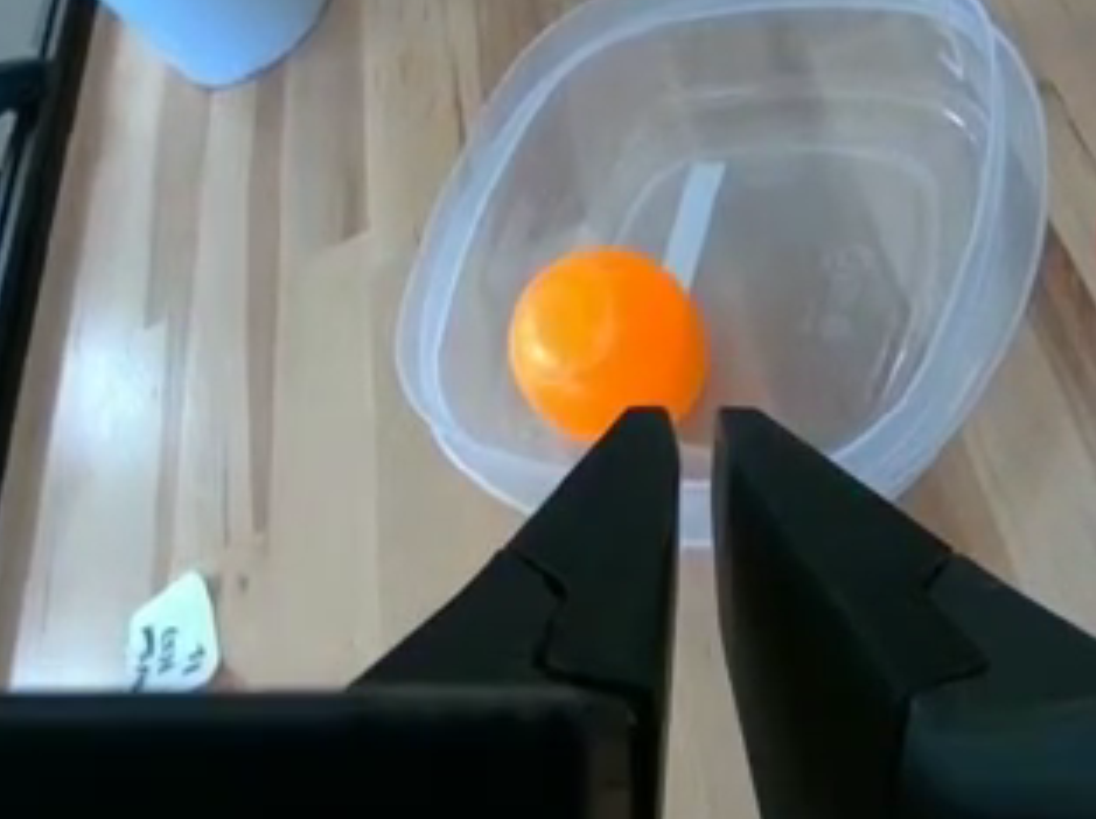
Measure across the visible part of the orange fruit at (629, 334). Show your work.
Actual span ≈ 5.2 cm
Edge pixels: (508, 360), (697, 321)
Span in the image = √((697 - 508)² + (360 - 321)²) = 193 px
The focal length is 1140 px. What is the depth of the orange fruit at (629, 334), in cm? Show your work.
Depth = focal length × actual span / span in the image = 1140 × 5.2 / 193 = 30.7 cm
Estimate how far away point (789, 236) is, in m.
0.335
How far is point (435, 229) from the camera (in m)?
0.409
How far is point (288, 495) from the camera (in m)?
0.373
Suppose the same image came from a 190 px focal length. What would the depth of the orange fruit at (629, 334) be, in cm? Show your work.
Depth = focal length × actual span / span in the image = 190 × 5.2 / 193 = 5.1 cm
